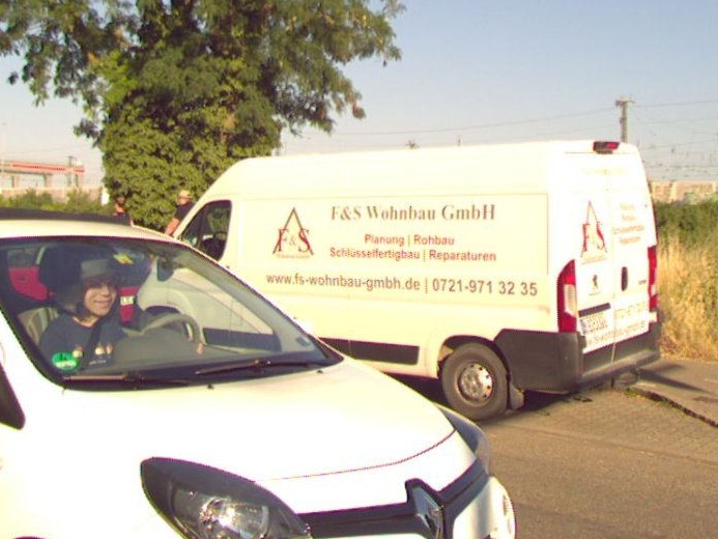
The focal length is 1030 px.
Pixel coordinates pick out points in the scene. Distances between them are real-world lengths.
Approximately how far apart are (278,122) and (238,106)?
1.30 metres

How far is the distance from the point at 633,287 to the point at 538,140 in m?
1.73

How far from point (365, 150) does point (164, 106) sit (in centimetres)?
1209

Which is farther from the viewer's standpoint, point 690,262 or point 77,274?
point 690,262

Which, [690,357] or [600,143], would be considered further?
[690,357]

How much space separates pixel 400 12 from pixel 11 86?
9462mm

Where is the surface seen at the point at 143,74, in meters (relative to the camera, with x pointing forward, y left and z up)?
(21.01, 4.50, 3.96)

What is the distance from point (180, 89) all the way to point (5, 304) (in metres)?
16.0

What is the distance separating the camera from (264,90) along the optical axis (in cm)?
2214

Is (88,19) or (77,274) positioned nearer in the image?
(77,274)

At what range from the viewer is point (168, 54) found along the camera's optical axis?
20.1 meters

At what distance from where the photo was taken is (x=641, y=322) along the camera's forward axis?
1006 centimetres

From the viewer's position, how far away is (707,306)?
13328 mm

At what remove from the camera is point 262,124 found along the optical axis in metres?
20.8

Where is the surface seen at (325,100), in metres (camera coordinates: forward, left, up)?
(21.83, 0.72, 3.53)

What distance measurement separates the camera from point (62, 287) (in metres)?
4.36

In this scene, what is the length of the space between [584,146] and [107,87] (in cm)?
1510

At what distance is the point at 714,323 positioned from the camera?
13.2 m

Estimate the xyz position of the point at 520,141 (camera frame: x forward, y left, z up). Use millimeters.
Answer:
(9502, -1463, 1149)

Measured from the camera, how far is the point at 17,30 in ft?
69.3

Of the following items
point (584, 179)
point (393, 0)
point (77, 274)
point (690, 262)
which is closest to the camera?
point (77, 274)

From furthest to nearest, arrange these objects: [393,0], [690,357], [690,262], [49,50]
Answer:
[393,0], [49,50], [690,262], [690,357]

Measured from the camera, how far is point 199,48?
67.0 feet
